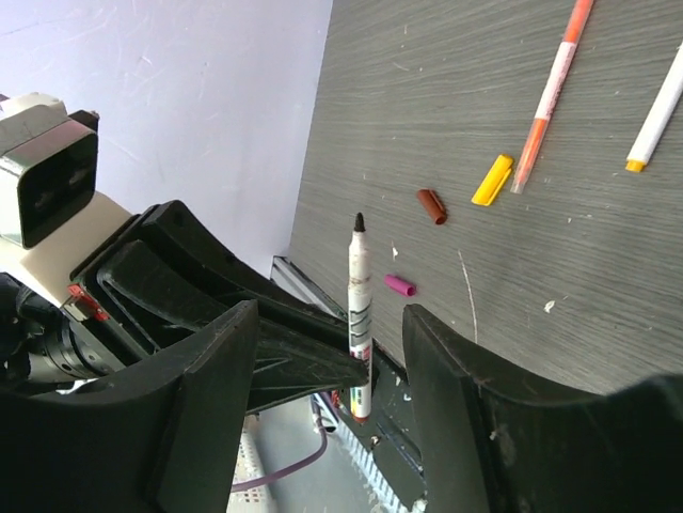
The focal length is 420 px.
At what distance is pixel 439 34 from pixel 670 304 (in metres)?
0.315

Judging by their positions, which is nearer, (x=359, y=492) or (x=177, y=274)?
(x=177, y=274)

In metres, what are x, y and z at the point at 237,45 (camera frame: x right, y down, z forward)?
(-0.157, -0.345, 0.666)

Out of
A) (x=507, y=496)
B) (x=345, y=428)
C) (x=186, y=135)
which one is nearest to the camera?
(x=507, y=496)

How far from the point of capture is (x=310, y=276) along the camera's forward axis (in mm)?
646

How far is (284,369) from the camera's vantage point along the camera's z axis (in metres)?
0.200

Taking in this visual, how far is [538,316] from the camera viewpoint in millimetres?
281

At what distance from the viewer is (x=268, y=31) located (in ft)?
2.226

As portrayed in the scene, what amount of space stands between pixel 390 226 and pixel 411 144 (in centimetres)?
8.7

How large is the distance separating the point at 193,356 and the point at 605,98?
278 mm

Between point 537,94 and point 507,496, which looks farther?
point 537,94

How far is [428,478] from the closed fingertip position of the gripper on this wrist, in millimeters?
62

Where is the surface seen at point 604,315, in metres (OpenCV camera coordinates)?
(0.157, 0.032, 0.242)

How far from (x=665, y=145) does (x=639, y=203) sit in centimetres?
3.1

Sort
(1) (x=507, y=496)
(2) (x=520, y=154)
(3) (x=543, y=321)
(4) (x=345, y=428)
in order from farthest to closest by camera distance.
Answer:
(4) (x=345, y=428) → (2) (x=520, y=154) → (3) (x=543, y=321) → (1) (x=507, y=496)

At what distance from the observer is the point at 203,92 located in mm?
666

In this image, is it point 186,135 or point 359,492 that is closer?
point 359,492

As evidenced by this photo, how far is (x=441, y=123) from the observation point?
39.0 centimetres

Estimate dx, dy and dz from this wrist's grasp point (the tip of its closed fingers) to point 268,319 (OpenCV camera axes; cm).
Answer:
(-3.0, 1.0, 5.1)

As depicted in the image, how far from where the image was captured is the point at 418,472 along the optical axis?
0.374 m

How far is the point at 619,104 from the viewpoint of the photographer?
24.3 cm

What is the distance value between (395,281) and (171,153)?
455 millimetres

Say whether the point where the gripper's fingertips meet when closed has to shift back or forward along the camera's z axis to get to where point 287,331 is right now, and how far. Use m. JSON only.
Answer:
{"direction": "forward", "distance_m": 0.042}

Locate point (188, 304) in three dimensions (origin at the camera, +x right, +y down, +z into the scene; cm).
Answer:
(-6.4, 1.8, 18.1)

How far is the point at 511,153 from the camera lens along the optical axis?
12.29 inches

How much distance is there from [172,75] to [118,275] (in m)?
0.582

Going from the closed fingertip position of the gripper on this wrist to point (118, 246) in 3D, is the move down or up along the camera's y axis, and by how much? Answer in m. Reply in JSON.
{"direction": "up", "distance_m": 0.024}
